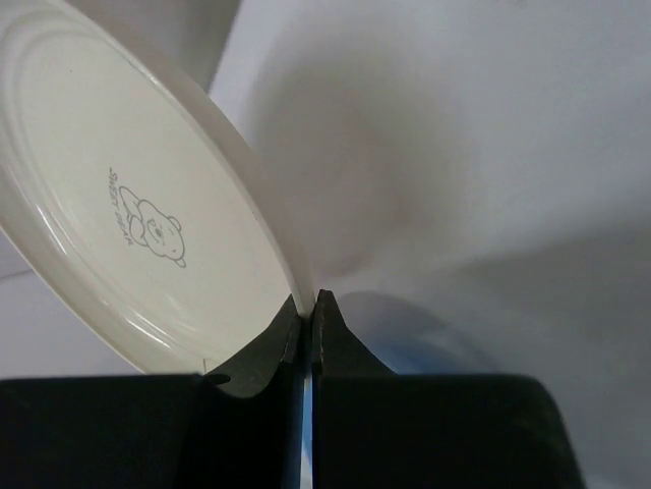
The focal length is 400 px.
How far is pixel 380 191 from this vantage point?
0.620 ft

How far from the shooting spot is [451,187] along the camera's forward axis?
0.507 ft

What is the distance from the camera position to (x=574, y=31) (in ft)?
0.35

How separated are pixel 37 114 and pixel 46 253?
0.08 m

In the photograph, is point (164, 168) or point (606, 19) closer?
point (606, 19)

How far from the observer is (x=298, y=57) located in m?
0.21

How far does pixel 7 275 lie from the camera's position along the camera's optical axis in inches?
29.16

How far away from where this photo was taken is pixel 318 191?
0.772 feet

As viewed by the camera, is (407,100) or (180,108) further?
(407,100)

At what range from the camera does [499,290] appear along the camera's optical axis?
149 mm

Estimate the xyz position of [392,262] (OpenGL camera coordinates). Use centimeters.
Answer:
(3.2, -0.7, -19.7)

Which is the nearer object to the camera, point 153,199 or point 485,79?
point 485,79

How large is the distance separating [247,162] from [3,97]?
131mm

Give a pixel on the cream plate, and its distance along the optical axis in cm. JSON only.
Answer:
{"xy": [142, 219], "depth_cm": 16.9}

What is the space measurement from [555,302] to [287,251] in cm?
9.0

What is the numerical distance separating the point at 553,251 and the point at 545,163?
2.8 cm

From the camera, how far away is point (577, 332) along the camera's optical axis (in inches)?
5.05

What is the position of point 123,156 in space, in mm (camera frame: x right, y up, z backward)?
(-76, 34, -149)
